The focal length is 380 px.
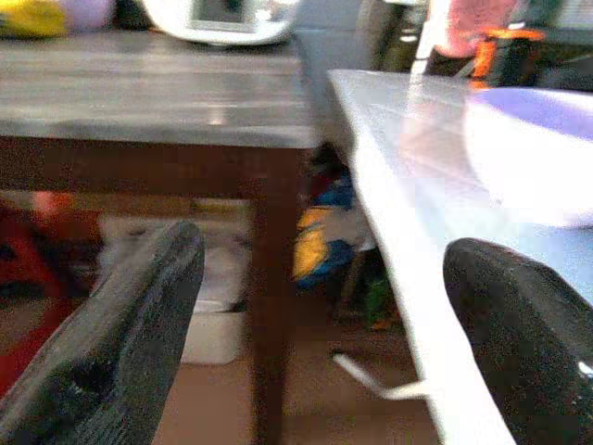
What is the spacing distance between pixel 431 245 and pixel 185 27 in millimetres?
634

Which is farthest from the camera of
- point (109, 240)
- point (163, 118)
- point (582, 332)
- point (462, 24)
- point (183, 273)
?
point (109, 240)

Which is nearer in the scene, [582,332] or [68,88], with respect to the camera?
[582,332]

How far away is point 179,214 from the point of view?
979 millimetres

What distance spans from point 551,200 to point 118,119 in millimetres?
363

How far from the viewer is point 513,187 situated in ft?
0.797

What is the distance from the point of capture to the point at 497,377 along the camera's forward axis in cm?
7.7

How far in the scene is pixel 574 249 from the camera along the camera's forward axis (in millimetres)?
217

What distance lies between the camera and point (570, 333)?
62mm

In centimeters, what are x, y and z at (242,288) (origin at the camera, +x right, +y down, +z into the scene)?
(-12.8, 15.5, 85.0)

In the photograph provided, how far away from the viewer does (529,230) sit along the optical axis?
0.232m

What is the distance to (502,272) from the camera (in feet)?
0.257

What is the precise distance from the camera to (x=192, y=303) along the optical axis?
0.093 m

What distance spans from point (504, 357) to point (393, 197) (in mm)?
210

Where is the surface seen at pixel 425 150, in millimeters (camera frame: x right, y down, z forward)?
(117, -65, 343)

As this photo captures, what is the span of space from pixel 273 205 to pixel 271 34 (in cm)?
39.1

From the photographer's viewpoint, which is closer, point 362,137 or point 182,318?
point 182,318

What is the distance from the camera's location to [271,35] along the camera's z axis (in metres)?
0.663

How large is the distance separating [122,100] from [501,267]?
420 mm

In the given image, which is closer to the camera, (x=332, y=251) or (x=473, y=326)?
(x=473, y=326)

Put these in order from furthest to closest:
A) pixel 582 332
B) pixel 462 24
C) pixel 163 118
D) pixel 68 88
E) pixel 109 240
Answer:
pixel 109 240 → pixel 462 24 → pixel 68 88 → pixel 163 118 → pixel 582 332

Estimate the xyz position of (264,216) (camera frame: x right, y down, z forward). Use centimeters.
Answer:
(-4.0, -0.5, 43.9)

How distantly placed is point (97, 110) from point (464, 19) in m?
0.546
